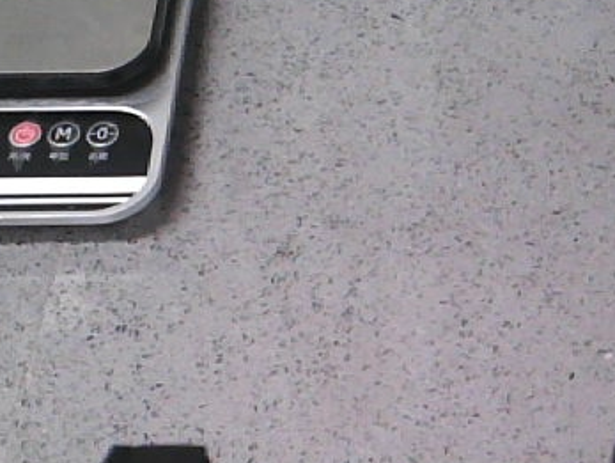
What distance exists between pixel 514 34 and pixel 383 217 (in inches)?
4.56

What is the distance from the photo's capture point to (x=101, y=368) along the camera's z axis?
1.020ft

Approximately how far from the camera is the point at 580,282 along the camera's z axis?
31.1 cm

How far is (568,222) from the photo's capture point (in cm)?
32.6

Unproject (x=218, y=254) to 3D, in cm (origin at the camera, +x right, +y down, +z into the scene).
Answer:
(-3.3, 0.9, 33.4)

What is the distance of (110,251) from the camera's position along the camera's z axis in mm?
339

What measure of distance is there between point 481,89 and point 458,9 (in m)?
0.051

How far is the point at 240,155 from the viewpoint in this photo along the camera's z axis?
0.361m

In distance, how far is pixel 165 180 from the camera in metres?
0.356

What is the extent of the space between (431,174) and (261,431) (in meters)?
0.123

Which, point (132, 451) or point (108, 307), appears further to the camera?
point (108, 307)

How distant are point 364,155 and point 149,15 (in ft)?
0.332

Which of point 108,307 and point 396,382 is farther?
point 108,307

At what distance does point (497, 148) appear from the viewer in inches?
13.81

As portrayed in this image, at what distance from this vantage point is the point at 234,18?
0.408 metres

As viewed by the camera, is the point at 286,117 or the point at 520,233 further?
the point at 286,117

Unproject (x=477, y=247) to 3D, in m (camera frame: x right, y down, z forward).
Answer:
(0.064, 0.006, 0.324)

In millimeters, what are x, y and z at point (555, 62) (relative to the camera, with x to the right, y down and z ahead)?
(108, -73, 375)

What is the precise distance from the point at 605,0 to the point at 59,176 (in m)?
0.250

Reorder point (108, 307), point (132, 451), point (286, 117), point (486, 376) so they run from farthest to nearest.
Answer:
point (286, 117) > point (108, 307) > point (486, 376) > point (132, 451)

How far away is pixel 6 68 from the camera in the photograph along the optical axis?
13.77 inches

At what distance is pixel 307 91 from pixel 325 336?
0.391 feet

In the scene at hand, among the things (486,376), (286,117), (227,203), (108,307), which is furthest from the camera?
(286,117)
